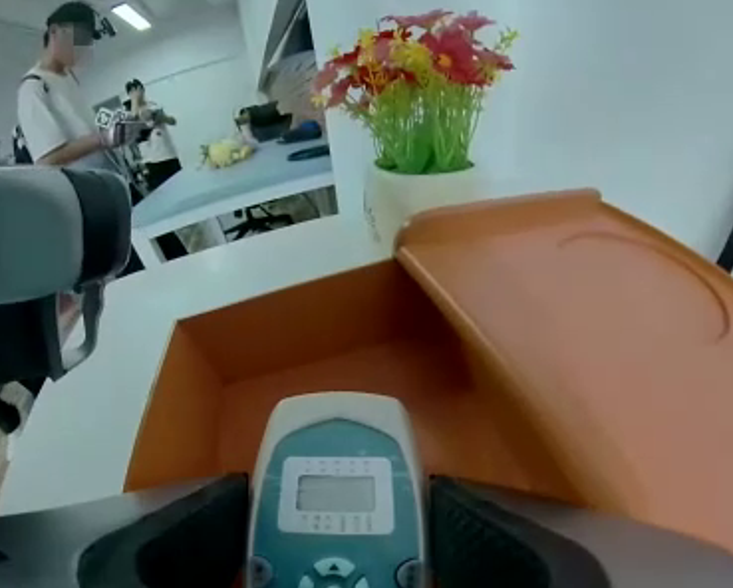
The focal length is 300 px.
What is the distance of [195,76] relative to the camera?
3136mm

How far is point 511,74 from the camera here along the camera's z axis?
357mm

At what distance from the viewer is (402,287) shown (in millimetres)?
156

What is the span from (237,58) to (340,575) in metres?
4.712

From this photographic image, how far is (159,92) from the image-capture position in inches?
120.93

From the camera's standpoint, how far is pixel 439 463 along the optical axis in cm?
12.0

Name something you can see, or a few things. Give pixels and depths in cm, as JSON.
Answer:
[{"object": "orange box-shaped container", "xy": [352, 350], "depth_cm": 17.4}]

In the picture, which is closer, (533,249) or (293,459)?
(293,459)

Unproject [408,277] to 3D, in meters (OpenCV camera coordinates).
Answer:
(0.021, -0.009, 0.154)

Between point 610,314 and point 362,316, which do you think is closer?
point 610,314

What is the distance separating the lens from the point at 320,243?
33.1 cm

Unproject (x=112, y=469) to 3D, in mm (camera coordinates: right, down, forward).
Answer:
(-162, 109, 132)

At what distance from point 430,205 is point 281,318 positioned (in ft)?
0.467

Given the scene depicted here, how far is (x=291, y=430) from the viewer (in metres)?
0.084

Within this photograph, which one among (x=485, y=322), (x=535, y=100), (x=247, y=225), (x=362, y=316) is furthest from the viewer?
(x=247, y=225)

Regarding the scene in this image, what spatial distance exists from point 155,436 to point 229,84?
4.623 meters

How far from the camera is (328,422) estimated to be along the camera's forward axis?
3.41 inches

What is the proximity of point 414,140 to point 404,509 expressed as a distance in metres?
0.234
